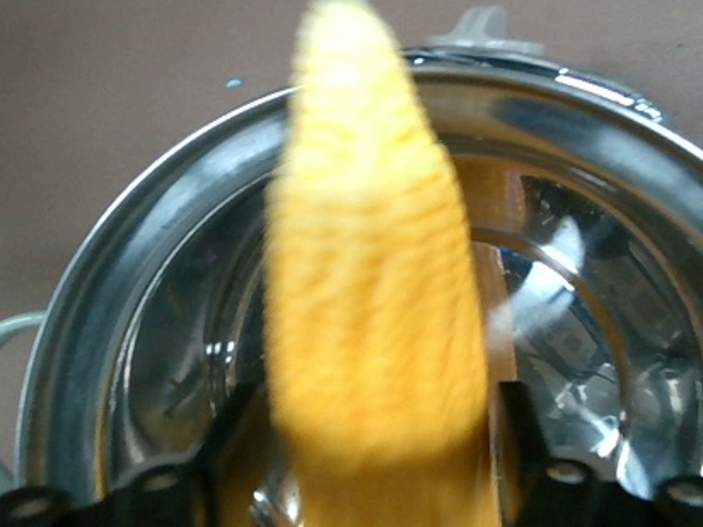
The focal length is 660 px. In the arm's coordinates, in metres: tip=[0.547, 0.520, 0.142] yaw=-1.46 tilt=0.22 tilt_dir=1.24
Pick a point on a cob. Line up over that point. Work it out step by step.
Cob: pixel (374, 302)
Going straight down, the gripper lands at: (382, 410)
Offset right in the picture ≈ -0.001 m
Offset up in the picture ≈ 0.028 m
Picture right, in the arm's axes = (cos(yaw), sin(yaw)) = (cos(-1.46), sin(-1.46)) = (0.111, -0.994)
Picture up, in the arm's axes = (-sin(yaw), cos(yaw)) = (0.994, 0.111)
Move = offset right * picture right + offset up * picture up = -0.001 * (0.111, -0.994) + 0.028 * (0.994, 0.111) = (0.028, 0.004) m
New position = tip + move = (0.547, 0.520) + (0.028, 0.004) = (0.575, 0.524) m
Length of the move = sqrt(0.028^2 + 0.004^2) = 0.028 m
Lined up before moving (within 0.02 m)? 0.028 >= 0.02, so no
